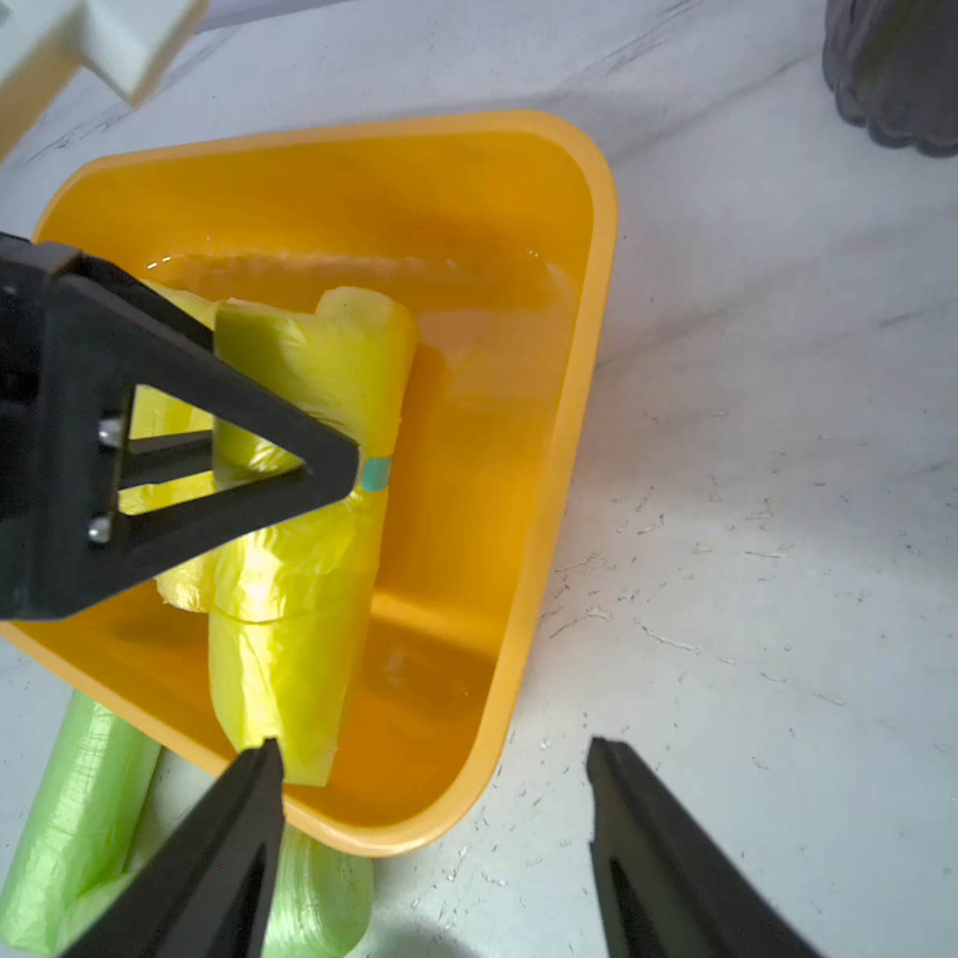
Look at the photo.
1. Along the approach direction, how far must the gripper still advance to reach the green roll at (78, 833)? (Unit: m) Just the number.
0.094
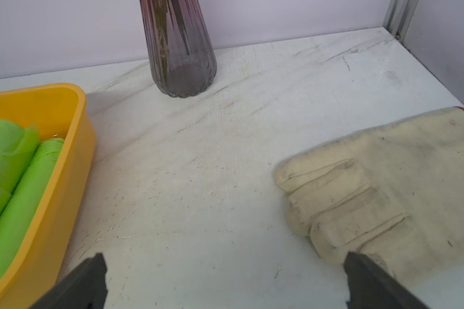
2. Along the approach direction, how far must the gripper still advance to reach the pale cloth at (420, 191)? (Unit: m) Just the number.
0.136
